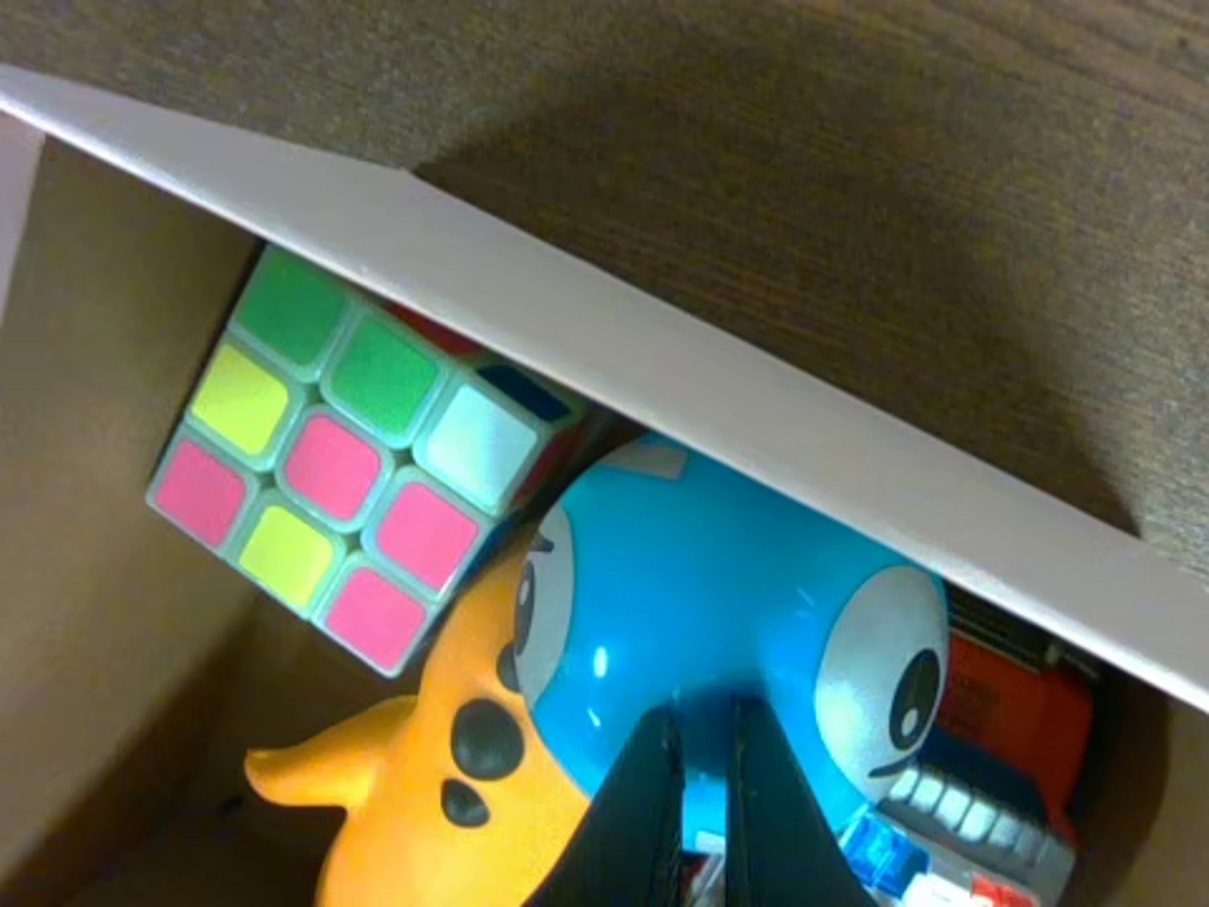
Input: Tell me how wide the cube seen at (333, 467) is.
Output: 1.9 cm, roughly.
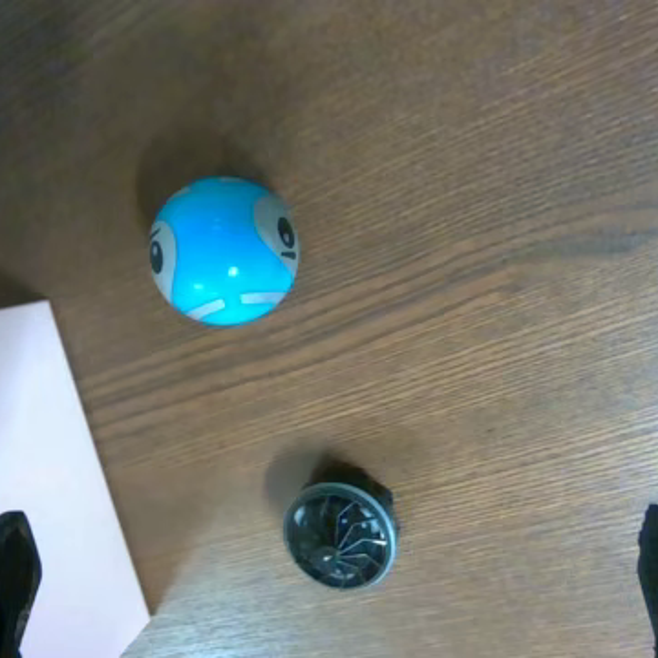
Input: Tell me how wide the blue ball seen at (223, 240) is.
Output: 5.8 cm, roughly.
